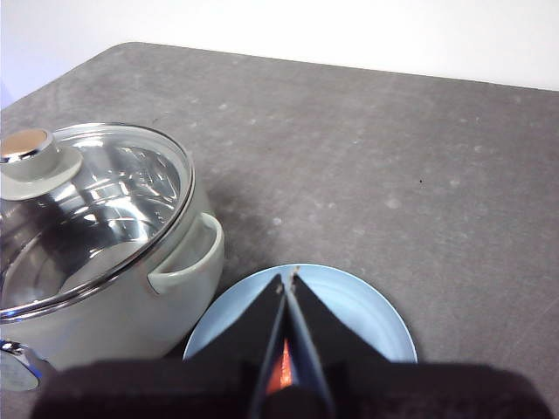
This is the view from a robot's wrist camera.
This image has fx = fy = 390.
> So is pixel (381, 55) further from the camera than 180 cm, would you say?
no
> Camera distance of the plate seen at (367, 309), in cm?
It's 38.0 cm away.
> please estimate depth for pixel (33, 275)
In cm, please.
Looks like 41.0 cm.
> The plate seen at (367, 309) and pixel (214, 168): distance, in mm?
Close to 310 mm.
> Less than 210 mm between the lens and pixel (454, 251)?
no
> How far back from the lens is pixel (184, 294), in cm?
Pixel (184, 294) sits about 32.9 cm away.
